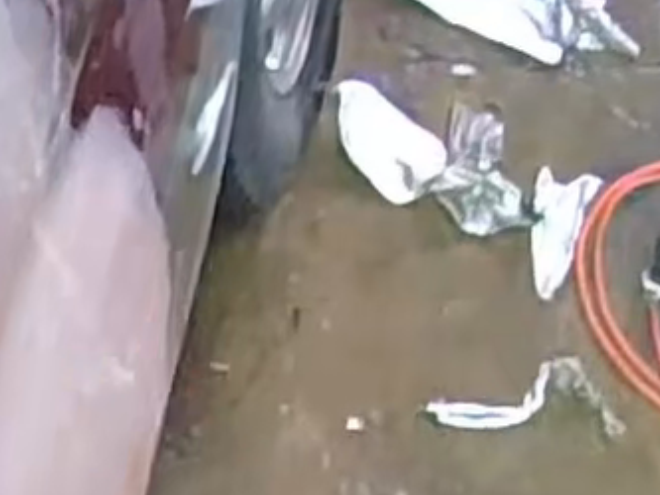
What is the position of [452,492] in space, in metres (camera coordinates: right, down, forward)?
(0.134, 0.265, 1.464)

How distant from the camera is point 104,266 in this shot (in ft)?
2.416

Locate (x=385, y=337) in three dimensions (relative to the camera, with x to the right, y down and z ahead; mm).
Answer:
(64, 103, 1543)

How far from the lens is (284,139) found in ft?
4.915

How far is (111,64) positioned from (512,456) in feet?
2.880

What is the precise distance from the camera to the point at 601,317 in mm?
1518

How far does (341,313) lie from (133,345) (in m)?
0.740

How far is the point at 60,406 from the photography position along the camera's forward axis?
0.701m

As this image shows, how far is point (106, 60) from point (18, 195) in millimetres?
129

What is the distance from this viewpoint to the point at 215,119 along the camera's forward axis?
3.456 feet

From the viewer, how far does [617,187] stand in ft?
5.162

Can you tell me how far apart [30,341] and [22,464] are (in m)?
0.060

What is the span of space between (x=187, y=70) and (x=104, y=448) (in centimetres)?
23.7

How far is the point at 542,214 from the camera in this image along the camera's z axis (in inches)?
62.11

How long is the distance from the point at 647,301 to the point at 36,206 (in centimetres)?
101.9

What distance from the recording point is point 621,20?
1690mm

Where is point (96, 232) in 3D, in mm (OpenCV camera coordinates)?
(-121, -8, 716)

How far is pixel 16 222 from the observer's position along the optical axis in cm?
61.0
